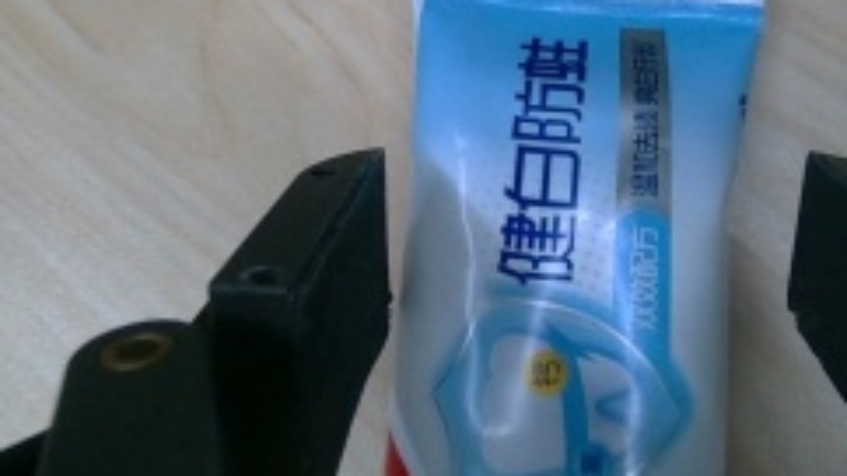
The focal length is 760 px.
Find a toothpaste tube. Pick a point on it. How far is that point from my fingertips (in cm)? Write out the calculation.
Where the fingertips would meet: at (576, 191), depth ≈ 11.2 cm
Toothpaste tube: at (582, 61), depth ≈ 11.9 cm
Ahead = object depth − fingertip depth = 11.9 − 11.2 = 0.7 cm
Right of the fingertips ≈ 0.1 cm
Down from the fingertips ≈ -2.0 cm
Straight-line distance = √(ahead² + right² + down²) = √(0.7² + 0.1² + (-2.0)²) = 2.1 cm
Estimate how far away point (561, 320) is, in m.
0.098
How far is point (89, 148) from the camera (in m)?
0.135
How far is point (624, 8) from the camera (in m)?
0.125
